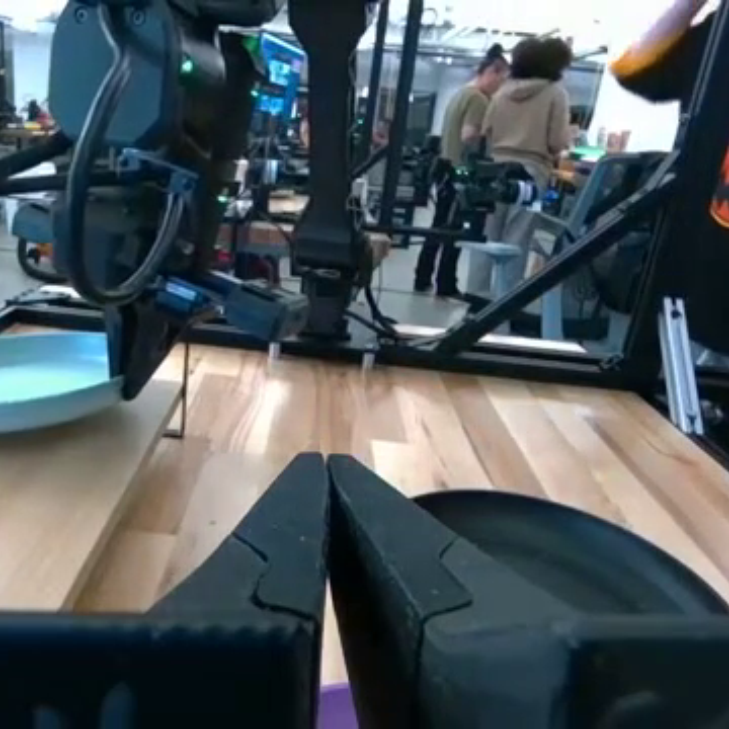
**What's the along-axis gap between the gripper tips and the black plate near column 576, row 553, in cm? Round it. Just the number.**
24

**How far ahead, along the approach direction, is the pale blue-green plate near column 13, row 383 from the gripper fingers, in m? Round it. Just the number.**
0.34

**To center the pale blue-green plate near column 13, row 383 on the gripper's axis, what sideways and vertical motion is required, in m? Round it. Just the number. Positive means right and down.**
[-0.20, 0.11]

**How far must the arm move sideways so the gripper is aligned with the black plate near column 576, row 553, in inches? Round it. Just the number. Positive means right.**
7

